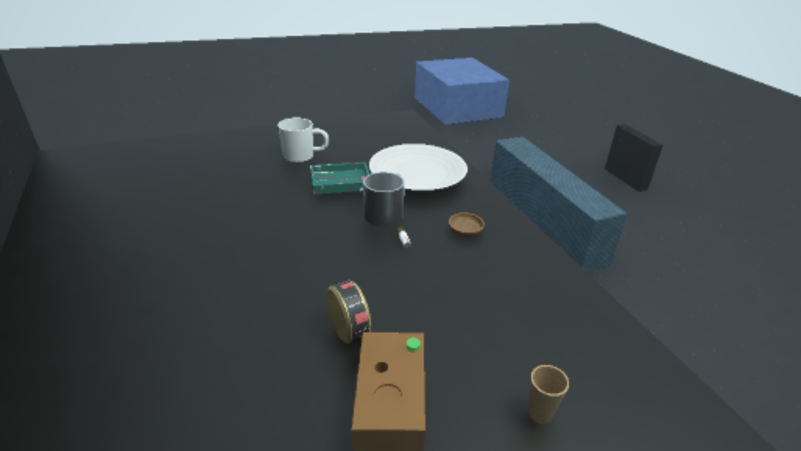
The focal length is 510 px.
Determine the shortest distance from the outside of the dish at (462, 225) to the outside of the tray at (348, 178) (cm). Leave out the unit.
20.1

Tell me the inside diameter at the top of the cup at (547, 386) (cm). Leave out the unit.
4.1

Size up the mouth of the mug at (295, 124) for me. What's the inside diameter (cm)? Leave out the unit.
7.2

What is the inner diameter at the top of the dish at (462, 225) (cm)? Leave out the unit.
6.4

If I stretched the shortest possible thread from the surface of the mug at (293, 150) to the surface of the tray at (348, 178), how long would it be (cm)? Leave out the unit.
6.2

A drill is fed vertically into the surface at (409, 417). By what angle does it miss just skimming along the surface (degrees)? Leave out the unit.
90

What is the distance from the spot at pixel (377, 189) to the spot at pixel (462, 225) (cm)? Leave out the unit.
18.4

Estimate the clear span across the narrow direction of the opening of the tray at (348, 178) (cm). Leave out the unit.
8.3

